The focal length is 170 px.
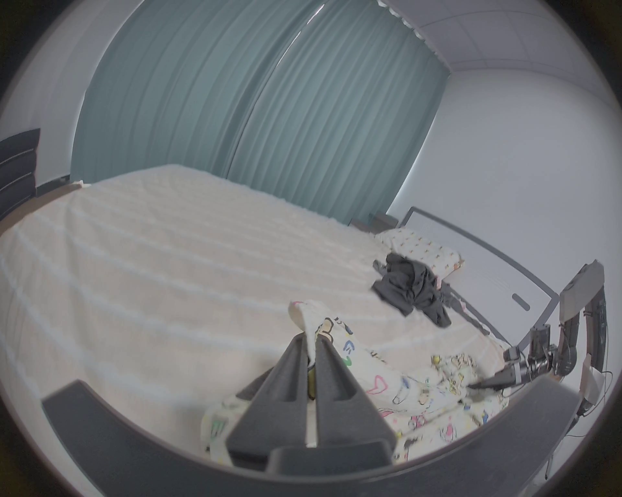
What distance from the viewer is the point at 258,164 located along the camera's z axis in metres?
1.206

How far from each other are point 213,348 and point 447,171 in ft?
6.509

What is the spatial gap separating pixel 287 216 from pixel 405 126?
1.695 m

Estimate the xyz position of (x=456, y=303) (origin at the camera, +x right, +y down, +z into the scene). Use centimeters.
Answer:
(78.7, 29.2, 69.3)

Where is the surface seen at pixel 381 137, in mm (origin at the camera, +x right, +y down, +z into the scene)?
(694, -1074, 1364)

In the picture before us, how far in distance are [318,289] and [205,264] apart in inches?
9.45

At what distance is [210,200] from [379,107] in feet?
5.426

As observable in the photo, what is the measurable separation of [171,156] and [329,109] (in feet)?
4.288

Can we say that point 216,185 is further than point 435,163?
No

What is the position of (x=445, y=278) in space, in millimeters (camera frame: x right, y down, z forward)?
(1058, 228, 1076)

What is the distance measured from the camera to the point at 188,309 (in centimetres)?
18.5

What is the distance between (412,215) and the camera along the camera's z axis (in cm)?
151.6

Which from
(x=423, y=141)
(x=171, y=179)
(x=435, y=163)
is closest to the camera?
(x=171, y=179)

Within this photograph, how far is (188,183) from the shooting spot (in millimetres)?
622

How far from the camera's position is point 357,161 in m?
1.444

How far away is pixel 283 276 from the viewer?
357 mm

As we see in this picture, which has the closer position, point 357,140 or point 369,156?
point 357,140

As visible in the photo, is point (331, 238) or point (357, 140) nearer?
point (331, 238)

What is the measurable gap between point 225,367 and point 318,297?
0.227 metres

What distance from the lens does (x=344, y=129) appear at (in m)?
1.246

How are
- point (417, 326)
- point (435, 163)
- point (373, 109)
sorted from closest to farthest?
point (417, 326) < point (373, 109) < point (435, 163)

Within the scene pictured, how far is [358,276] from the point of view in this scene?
1.737 feet

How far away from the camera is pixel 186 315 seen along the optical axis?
176mm
